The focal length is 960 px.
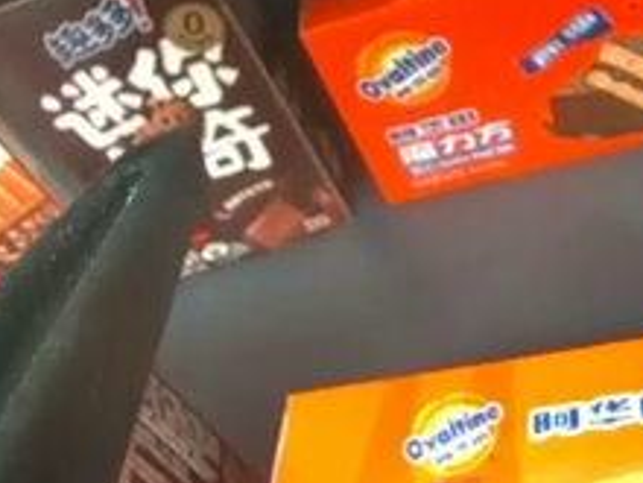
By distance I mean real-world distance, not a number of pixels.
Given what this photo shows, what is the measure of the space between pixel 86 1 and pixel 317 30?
8.0 cm

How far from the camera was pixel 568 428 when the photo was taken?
0.687 feet

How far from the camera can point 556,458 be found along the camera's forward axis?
207mm

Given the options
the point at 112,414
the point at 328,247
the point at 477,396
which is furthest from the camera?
the point at 328,247

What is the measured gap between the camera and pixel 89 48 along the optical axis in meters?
0.37

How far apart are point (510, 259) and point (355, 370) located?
0.249 feet

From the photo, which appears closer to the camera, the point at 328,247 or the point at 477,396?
the point at 477,396

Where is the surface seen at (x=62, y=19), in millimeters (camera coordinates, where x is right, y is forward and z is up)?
(-89, 357, 79)

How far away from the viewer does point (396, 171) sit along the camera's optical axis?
41.2cm

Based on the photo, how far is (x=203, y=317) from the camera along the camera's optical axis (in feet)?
1.42

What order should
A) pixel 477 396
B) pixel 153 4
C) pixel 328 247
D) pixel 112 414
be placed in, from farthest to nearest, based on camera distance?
pixel 328 247 → pixel 153 4 → pixel 477 396 → pixel 112 414

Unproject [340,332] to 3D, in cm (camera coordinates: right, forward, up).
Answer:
(0.9, 39.4, -3.6)

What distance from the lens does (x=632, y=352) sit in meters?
0.21

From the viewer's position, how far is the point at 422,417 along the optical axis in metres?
0.23

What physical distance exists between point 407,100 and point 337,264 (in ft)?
0.26

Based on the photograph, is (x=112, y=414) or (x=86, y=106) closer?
(x=112, y=414)

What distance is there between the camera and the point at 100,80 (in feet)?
1.23

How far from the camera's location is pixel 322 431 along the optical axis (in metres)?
0.24

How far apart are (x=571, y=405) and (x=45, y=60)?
244mm

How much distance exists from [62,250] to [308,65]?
324 millimetres

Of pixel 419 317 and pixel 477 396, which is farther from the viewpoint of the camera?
pixel 419 317

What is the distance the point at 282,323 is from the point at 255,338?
0.01 meters

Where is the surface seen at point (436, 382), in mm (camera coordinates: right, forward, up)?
(29, 232, -34)
